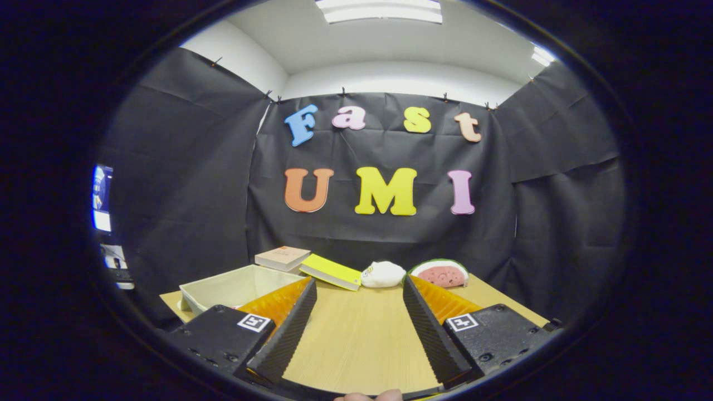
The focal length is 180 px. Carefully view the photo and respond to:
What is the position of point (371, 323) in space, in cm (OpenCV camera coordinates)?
(2.6, 37.7, 38.9)

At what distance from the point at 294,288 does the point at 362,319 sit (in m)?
0.422

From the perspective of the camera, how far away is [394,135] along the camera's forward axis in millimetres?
1086

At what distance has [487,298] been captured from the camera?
447mm

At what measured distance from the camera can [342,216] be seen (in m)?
1.062

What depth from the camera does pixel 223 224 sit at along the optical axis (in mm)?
878

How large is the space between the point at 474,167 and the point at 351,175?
82.7cm

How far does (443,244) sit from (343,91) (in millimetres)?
1468

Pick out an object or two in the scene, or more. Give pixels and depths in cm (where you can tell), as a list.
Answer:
- wooden table [356,340]
- storage box [234,287]: 33.7 cm

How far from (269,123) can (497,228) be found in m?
1.889

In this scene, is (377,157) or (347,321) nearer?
(347,321)

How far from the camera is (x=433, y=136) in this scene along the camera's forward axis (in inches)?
42.08

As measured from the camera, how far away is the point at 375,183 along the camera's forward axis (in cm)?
107.4

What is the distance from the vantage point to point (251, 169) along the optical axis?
1.101 meters

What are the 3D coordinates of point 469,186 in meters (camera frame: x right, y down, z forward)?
(0.695, -0.132, 1.002)

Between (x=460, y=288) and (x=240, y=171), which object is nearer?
(x=460, y=288)

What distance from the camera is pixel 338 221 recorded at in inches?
41.68

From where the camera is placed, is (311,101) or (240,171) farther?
(311,101)
